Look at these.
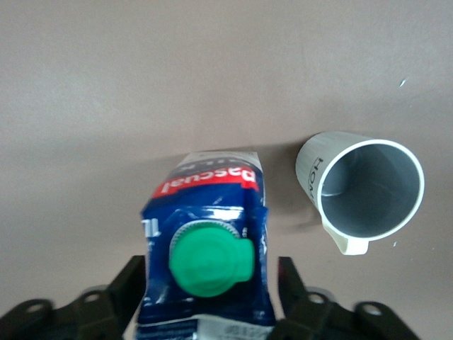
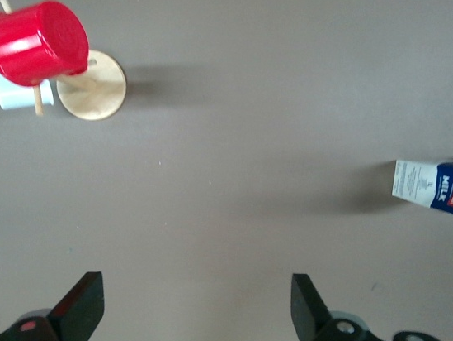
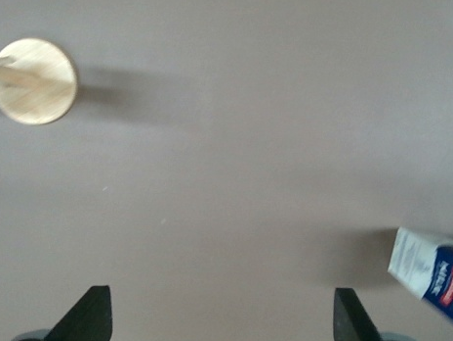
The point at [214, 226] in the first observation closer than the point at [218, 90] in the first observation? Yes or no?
yes
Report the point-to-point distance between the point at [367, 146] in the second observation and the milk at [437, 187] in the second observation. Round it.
Somewhere around 15 cm.
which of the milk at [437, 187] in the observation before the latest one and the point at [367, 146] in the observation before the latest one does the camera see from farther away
The point at [367, 146] in the observation before the latest one sits farther back.
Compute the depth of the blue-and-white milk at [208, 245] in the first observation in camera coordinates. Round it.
Approximately 11 cm.
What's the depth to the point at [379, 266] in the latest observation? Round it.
Estimated at 59 cm.
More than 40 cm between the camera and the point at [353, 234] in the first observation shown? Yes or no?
no
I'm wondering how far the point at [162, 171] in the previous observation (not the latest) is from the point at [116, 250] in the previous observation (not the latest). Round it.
My estimate is 18 cm.
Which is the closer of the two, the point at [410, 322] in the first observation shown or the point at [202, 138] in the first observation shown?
I'd say the point at [202, 138] in the first observation shown.
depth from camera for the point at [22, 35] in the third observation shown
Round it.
That's 57 cm.
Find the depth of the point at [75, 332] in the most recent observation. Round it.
Around 12 cm.
